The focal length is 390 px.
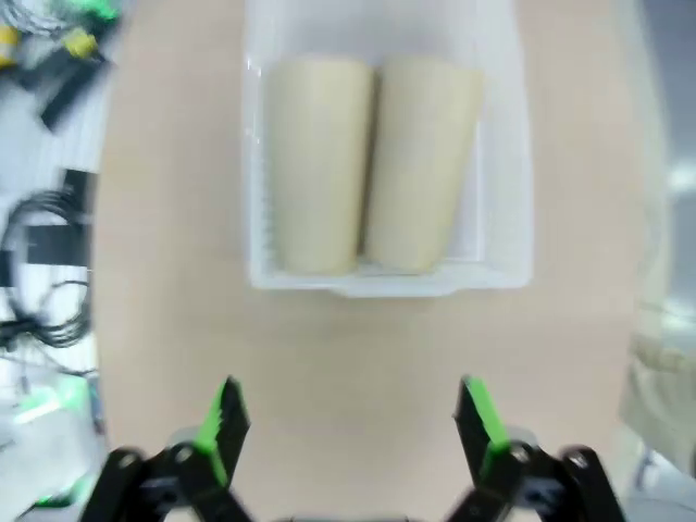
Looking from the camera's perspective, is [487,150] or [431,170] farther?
[487,150]

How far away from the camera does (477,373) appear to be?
1.201 feet

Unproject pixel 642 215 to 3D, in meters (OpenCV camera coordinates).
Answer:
(0.339, -0.067, 0.367)

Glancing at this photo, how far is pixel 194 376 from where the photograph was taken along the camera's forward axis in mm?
356

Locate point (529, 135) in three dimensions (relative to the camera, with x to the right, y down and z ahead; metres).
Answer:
(0.183, -0.141, 0.358)

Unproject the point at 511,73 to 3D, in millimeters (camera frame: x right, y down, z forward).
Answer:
(170, -210, 354)

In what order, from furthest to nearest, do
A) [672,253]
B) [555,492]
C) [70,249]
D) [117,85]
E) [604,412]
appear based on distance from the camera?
[672,253] → [70,249] → [604,412] → [117,85] → [555,492]

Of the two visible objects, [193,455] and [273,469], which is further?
[273,469]

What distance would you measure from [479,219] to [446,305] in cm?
8.7

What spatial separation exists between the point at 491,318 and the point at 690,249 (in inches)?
62.45

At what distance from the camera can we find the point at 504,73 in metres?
0.35

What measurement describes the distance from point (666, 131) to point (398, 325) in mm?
1708

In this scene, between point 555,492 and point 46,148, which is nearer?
point 555,492

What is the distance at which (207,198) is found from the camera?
1.152 ft

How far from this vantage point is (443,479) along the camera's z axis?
367 millimetres

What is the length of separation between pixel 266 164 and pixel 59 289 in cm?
43.8

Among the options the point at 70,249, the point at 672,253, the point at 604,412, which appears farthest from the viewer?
the point at 672,253

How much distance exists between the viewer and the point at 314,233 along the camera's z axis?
28.3cm

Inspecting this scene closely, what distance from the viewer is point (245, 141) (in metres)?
0.35

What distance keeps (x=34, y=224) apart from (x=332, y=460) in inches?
21.45

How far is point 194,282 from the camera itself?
354 millimetres

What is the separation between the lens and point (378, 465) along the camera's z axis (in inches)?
14.35

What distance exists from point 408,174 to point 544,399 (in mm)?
279
